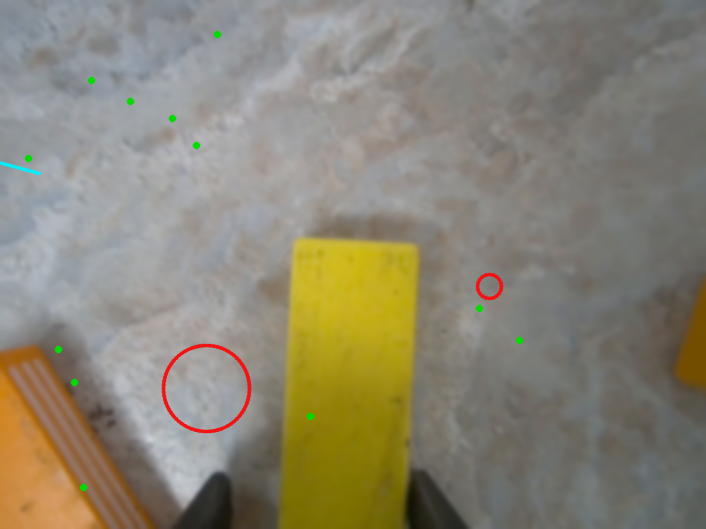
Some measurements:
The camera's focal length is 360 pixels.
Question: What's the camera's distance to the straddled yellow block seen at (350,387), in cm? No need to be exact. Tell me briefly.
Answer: Roughly 8 cm from the viewpoint.

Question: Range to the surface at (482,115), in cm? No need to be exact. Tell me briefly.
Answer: Estimated at 11 cm.

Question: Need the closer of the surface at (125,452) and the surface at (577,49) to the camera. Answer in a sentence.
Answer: Pretty sure it's the surface at (125,452).

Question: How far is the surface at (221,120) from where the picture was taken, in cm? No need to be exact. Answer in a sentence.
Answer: That's 10 cm.

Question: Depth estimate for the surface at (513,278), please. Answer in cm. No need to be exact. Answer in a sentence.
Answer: I'd estimate 11 cm.

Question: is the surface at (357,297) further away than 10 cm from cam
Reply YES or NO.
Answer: NO

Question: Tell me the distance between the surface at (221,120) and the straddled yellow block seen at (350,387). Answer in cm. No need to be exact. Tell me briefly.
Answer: Roughly 8 cm.

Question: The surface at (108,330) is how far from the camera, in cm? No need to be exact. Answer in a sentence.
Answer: I'd say 10 cm.

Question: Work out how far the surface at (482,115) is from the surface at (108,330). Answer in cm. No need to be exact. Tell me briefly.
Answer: Straight line: 12 cm.

